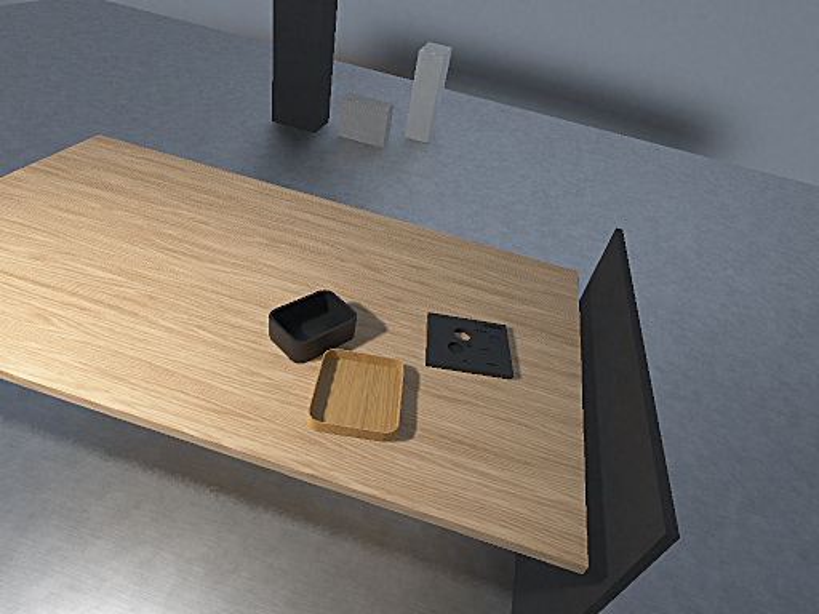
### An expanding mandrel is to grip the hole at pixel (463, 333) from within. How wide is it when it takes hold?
4.3 centimeters

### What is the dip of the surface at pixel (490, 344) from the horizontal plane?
1°

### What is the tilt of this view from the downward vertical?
51°

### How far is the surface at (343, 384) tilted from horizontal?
0°

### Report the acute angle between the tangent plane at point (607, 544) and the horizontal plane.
90°

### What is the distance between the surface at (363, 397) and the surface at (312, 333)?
20.8 centimeters

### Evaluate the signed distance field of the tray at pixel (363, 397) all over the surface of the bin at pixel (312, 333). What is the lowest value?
1.7 centimeters

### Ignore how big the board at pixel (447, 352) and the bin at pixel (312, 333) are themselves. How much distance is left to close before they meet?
16.6 centimeters

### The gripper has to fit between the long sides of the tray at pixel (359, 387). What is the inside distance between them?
16.6 centimeters

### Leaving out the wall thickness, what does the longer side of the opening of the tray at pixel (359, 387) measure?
18.9 centimeters

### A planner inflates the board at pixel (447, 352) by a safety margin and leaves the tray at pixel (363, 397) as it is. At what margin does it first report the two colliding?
6.2 centimeters

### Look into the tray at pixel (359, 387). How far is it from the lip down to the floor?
2.6 centimeters

